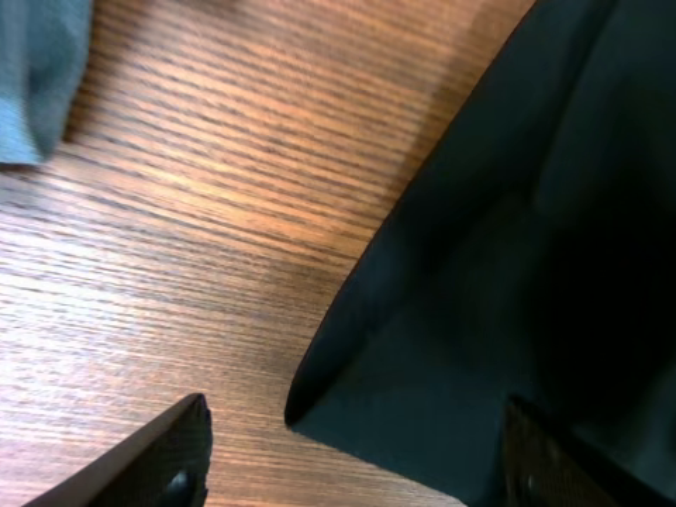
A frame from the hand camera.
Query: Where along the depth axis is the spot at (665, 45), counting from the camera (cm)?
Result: It's about 11.2 centimeters away.
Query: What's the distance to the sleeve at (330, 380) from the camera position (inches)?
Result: Looks like 5.3 inches.
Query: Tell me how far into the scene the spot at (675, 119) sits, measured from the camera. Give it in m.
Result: Its depth is about 0.119 meters.
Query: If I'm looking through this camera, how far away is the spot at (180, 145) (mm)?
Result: The depth is 109 millimeters.
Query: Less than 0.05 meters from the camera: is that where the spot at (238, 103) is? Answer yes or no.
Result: No.
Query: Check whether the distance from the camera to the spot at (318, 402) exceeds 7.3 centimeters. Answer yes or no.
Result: Yes.
